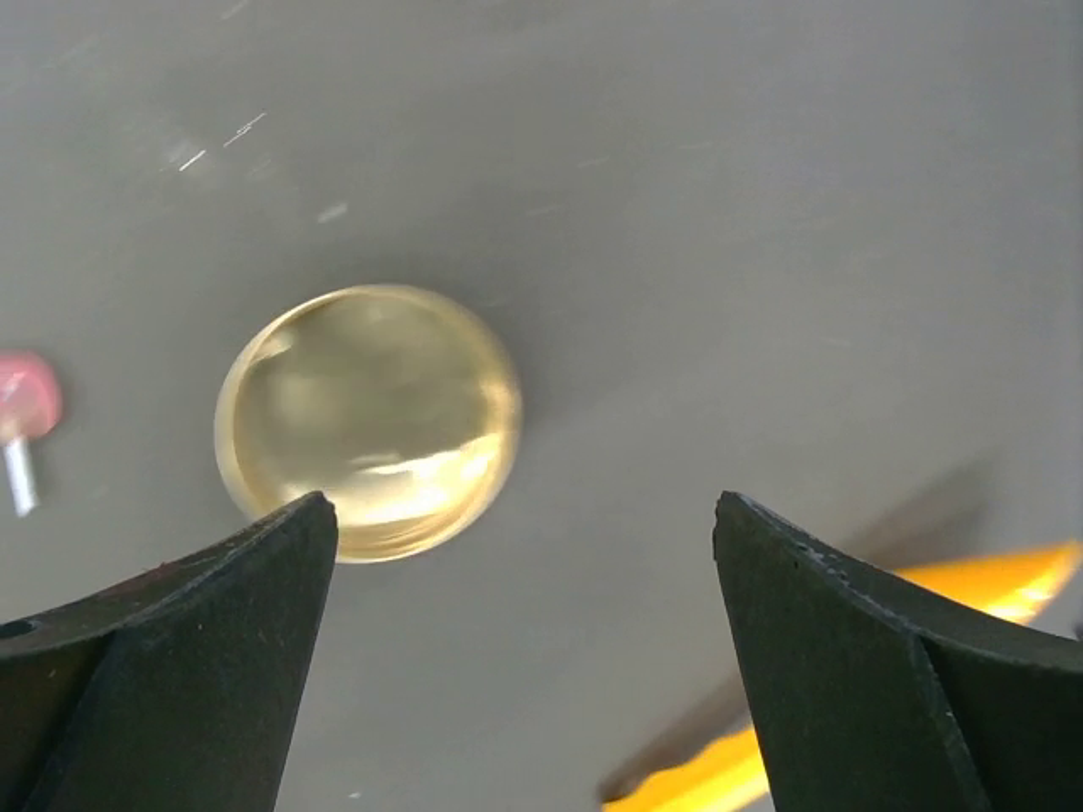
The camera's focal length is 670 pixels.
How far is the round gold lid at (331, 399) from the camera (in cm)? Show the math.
True size ≈ 8.9 cm
Edges: (238, 355), (501, 481)
Size in the image = √((501 - 238)² + (481 - 355)²) = 292 px
Distance = focal length · true size / size in the image = 670 · 8.9 / 292 = 20.4 cm
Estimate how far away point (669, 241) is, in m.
0.226
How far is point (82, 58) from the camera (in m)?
0.159
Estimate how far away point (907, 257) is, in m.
0.265
